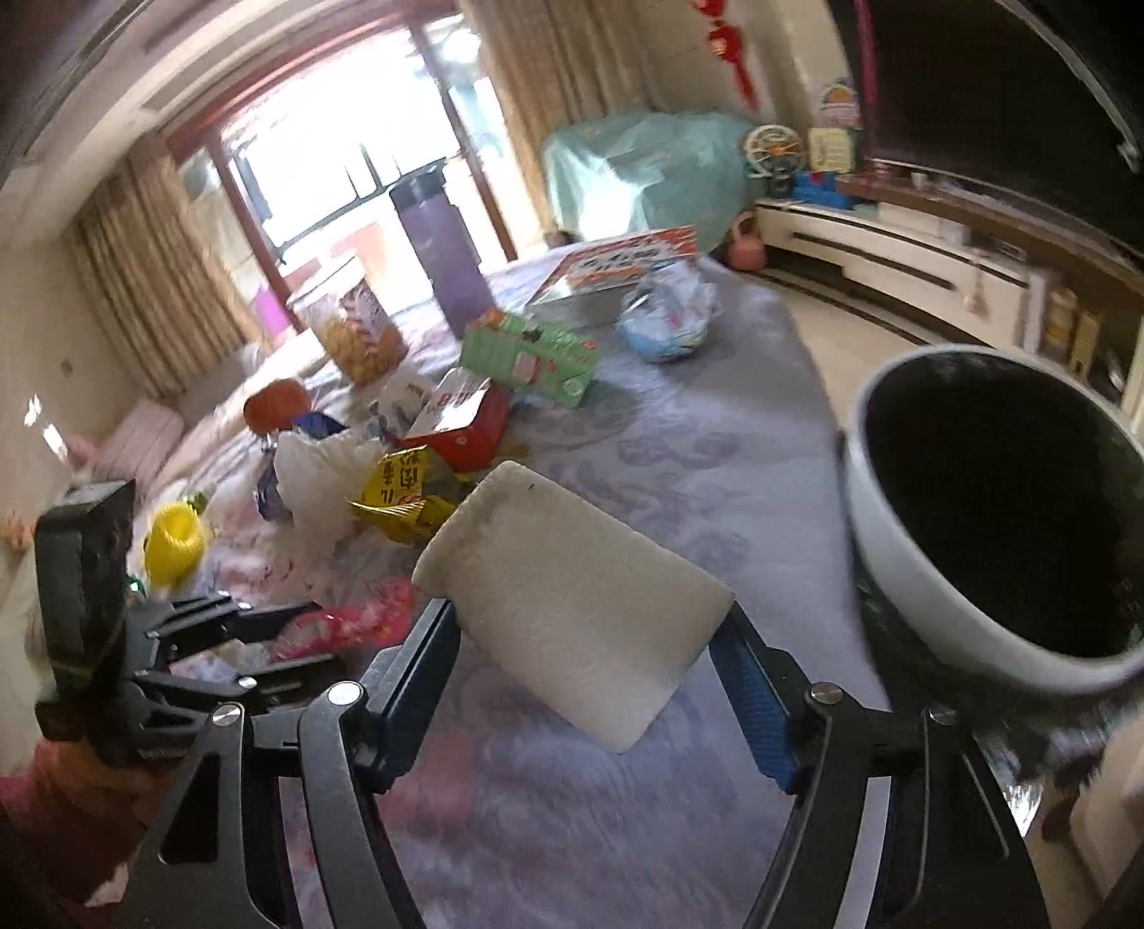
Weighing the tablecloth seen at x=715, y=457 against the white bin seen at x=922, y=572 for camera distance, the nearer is the white bin.
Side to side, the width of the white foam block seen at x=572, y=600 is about 5cm.
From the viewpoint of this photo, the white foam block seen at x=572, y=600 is 11cm away.
